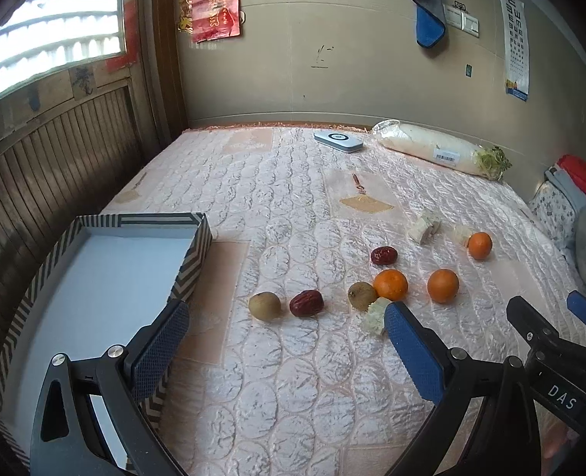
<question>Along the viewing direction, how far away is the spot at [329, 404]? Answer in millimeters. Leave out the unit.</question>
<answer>134</answer>
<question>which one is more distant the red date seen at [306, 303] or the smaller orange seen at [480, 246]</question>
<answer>smaller orange</answer>
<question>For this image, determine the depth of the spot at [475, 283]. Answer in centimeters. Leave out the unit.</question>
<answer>20.4</answer>
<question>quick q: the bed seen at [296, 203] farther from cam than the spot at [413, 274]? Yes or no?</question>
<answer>Yes.</answer>
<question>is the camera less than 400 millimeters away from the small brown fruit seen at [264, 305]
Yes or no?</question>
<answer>Yes.</answer>
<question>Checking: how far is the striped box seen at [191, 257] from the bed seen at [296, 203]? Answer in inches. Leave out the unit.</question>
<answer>6.1</answer>
